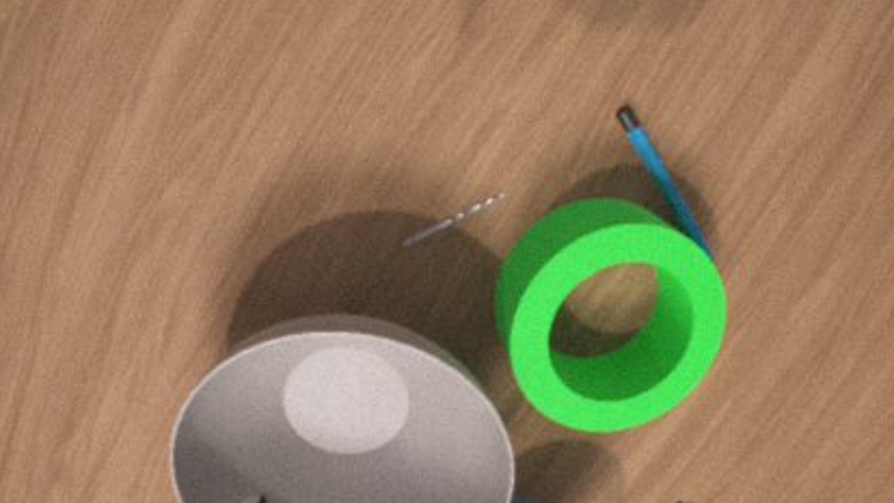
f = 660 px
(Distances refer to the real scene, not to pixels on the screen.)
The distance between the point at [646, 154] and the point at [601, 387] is 12.3 cm.
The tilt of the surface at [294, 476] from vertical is 45°.
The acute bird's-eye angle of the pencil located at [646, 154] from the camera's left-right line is 55°.
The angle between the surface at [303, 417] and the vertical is 89°.
